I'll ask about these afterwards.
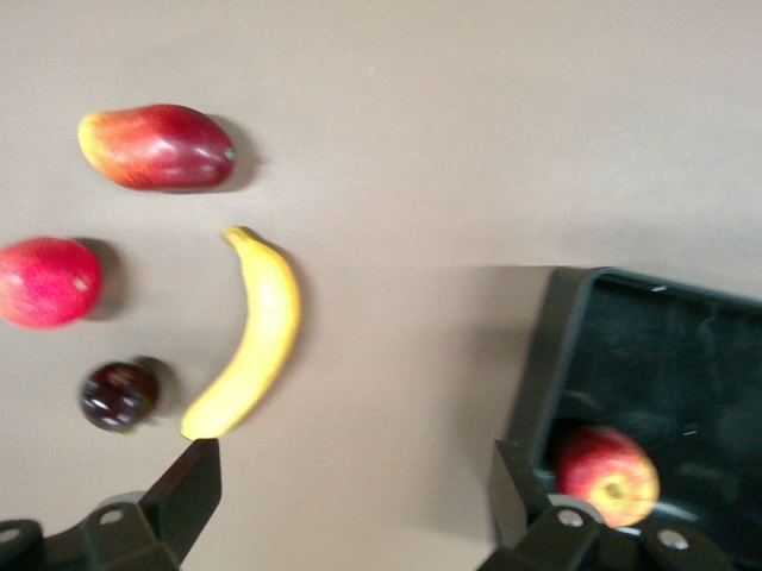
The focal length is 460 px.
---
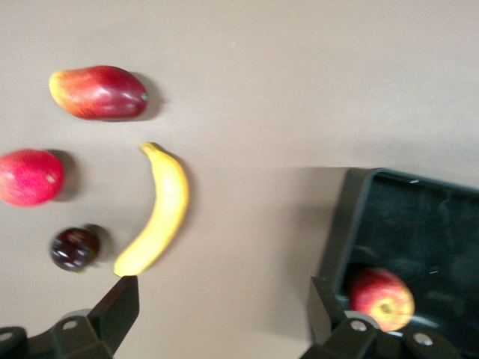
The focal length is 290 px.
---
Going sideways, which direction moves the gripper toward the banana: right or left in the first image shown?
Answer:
left
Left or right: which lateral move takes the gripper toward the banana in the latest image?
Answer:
left
